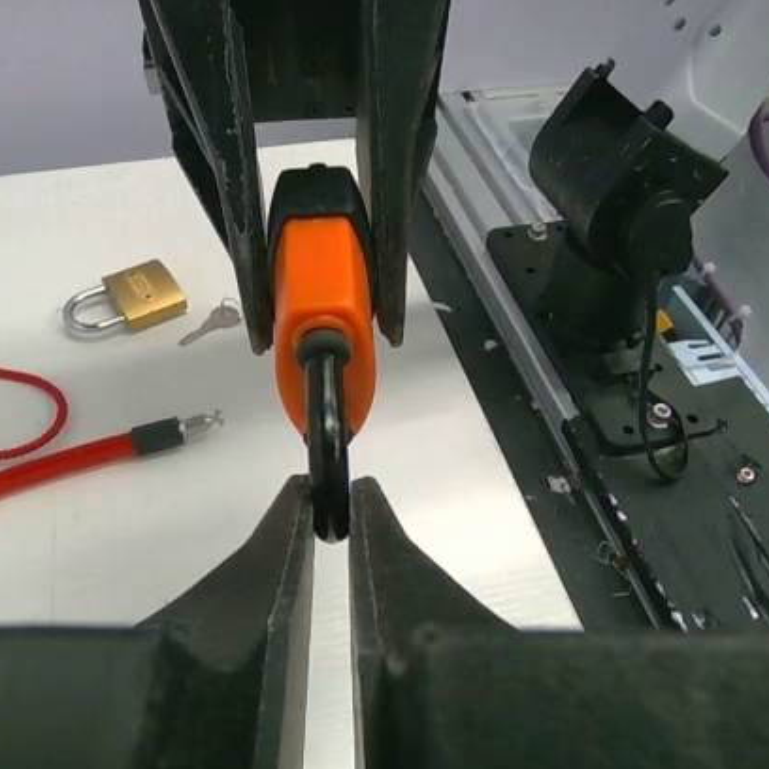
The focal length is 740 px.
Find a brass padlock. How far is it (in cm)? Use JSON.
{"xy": [144, 294], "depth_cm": 45.8}
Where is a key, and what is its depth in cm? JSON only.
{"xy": [223, 317], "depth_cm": 46.8}
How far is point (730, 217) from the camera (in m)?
0.551
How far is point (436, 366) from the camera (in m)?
0.446
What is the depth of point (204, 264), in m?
0.504
